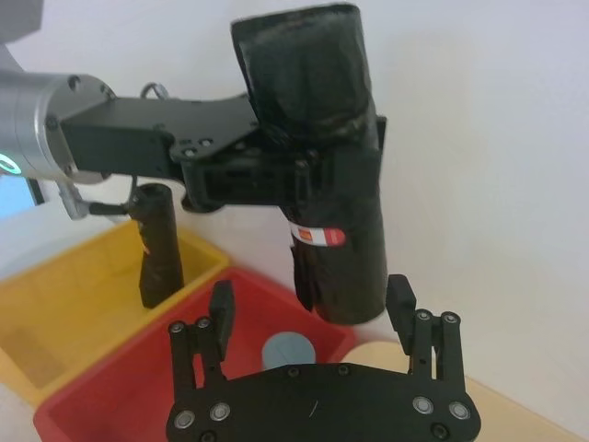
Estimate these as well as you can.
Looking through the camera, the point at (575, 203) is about 223mm away.
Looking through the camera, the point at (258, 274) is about 458mm away.
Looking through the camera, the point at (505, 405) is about 315mm away.
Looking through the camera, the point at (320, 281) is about 187mm away.
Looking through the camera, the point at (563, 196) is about 226mm away.
